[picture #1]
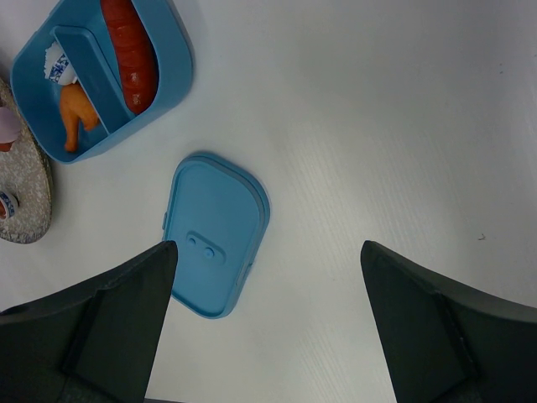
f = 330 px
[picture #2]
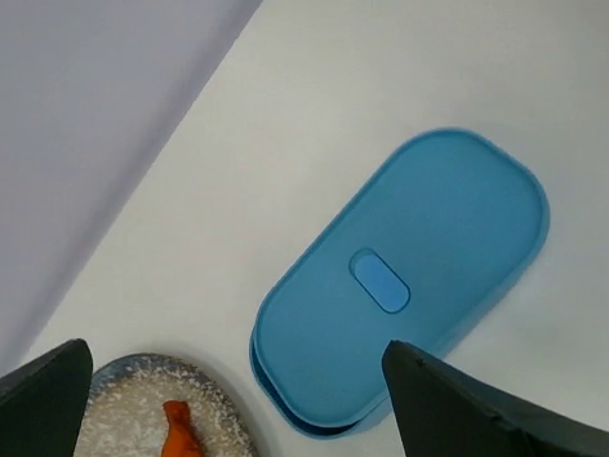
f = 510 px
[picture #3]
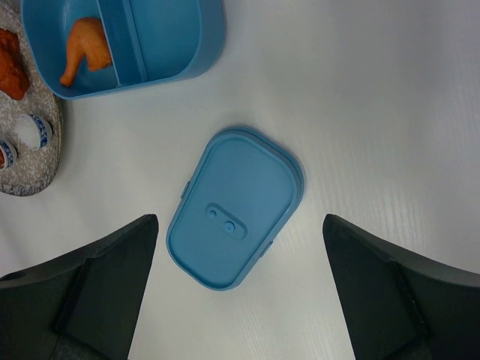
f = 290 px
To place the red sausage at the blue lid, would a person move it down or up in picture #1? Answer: Down
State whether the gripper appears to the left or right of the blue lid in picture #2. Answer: Left
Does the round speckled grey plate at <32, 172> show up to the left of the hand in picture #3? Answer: Yes
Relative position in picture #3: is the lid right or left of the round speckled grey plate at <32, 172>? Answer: Right
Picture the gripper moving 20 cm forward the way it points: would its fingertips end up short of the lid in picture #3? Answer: No
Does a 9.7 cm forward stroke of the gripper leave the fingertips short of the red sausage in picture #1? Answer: Yes
